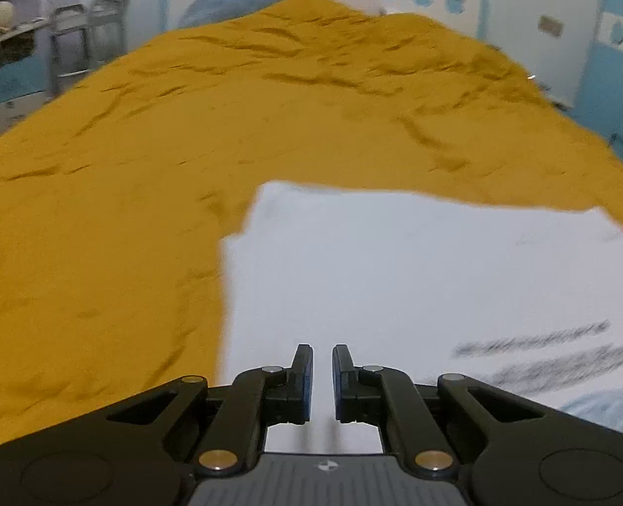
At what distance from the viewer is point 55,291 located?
24.4 centimetres

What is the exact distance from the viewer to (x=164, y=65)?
0.74 meters

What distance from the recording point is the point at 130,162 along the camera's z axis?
413mm

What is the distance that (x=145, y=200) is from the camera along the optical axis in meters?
0.35

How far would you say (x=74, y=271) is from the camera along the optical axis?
0.26 metres

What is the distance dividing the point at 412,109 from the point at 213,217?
1.652ft

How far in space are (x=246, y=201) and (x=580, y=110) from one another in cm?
222.8

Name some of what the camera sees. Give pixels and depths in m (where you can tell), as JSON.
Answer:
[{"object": "white garment", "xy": [423, 271]}, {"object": "mustard-yellow bedspread", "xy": [129, 158], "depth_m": 0.422}]

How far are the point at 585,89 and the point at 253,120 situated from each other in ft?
6.91

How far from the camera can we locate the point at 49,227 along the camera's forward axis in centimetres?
30.2

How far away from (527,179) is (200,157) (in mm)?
464

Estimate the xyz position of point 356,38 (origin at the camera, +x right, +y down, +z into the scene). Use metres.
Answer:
(0.143, -0.720, 1.064)

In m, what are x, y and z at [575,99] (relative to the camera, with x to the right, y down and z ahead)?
(1.584, -0.955, 1.641)

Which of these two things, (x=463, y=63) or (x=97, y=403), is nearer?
(x=97, y=403)

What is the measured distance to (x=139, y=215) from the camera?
0.33 metres

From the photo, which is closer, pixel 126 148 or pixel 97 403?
pixel 97 403

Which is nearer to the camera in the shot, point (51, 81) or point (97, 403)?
point (97, 403)

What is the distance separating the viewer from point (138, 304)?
24.9 cm
